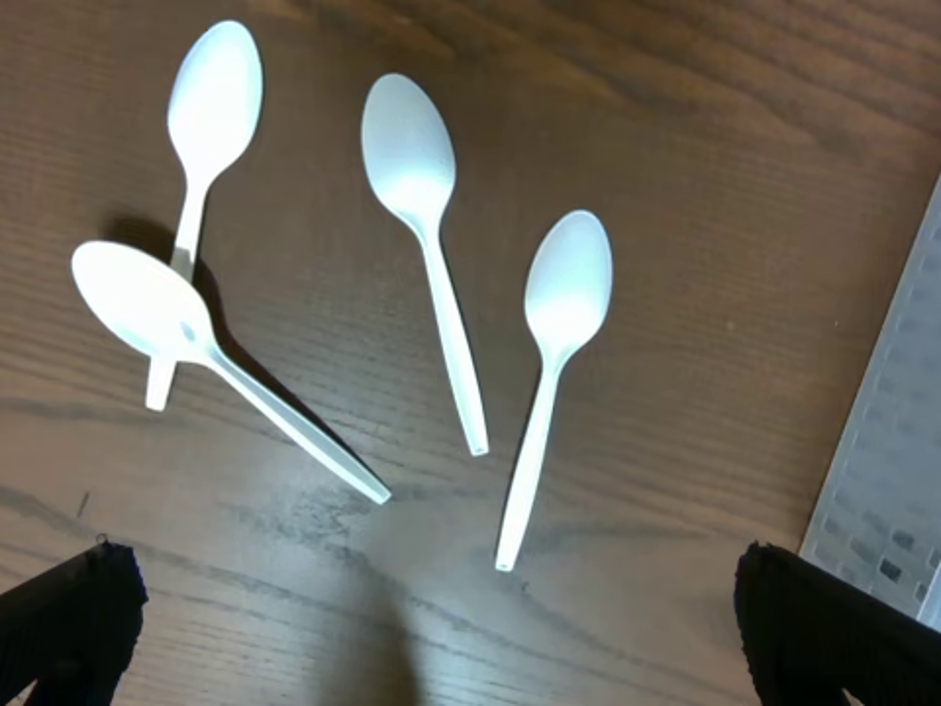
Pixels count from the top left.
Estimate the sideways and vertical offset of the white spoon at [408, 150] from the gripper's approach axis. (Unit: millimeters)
left: 9 millimeters, then up: 32 millimeters
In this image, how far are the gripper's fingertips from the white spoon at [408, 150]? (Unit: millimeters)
208 millimeters
